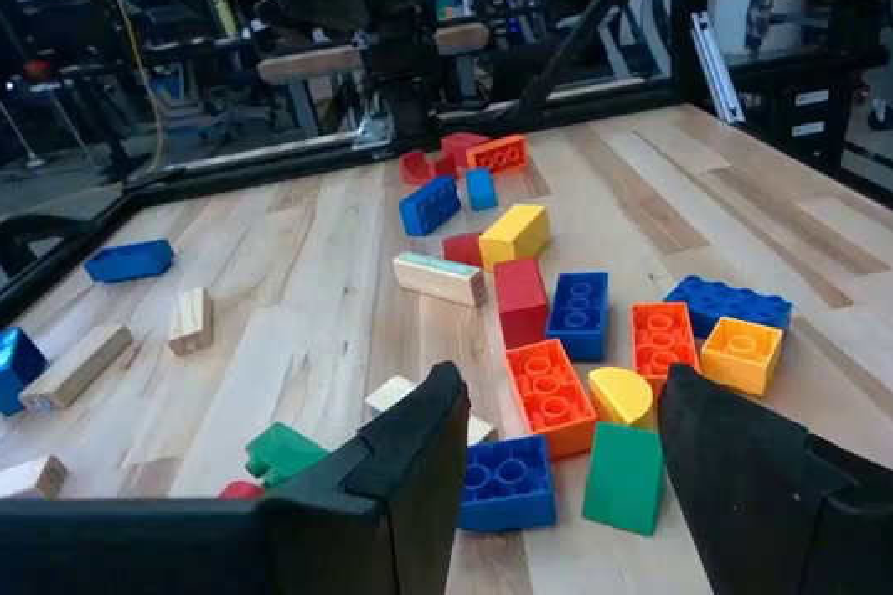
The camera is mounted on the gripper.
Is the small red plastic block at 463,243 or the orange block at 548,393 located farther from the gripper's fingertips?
The small red plastic block
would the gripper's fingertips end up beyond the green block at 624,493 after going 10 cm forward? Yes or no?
Yes
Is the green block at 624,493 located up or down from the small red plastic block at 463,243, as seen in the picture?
Down
